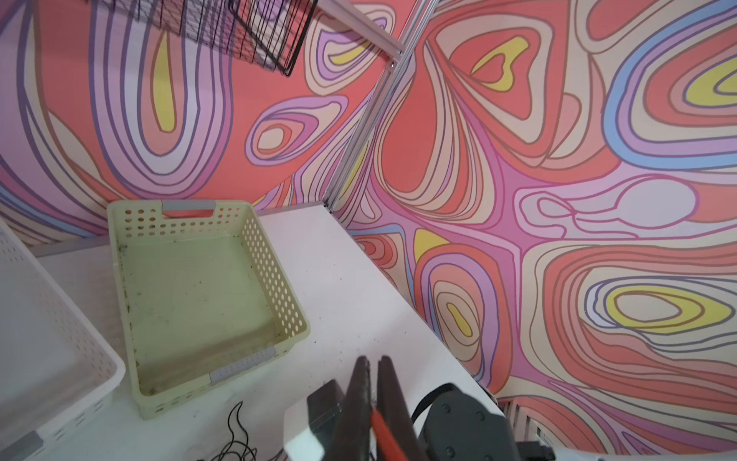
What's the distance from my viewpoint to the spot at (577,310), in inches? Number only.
20.9
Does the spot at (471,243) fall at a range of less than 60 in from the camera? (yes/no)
Yes
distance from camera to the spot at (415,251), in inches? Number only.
28.7
